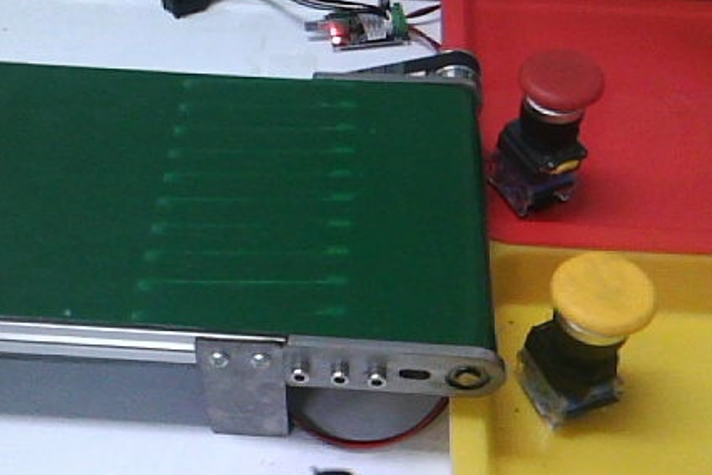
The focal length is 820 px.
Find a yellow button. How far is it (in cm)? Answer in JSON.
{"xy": [600, 291], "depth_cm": 30.5}
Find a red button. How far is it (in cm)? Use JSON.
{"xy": [560, 79], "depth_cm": 37.3}
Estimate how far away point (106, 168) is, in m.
0.351
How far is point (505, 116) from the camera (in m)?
0.472
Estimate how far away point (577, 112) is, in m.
0.374
